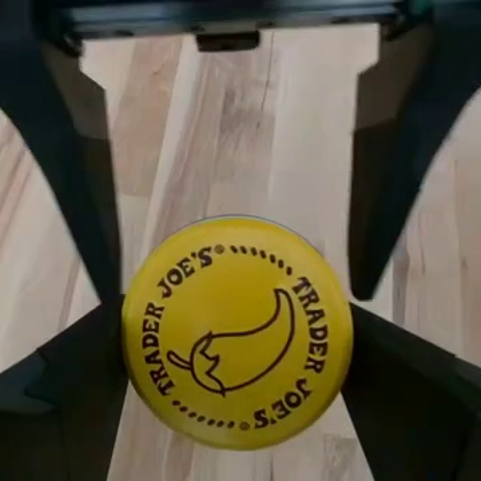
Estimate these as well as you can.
Operator: Estimate the camera's range to the lid.
Robot: 3.5 inches
Operator: gripper aperture needed for the lid?
Robot: 1.8 inches
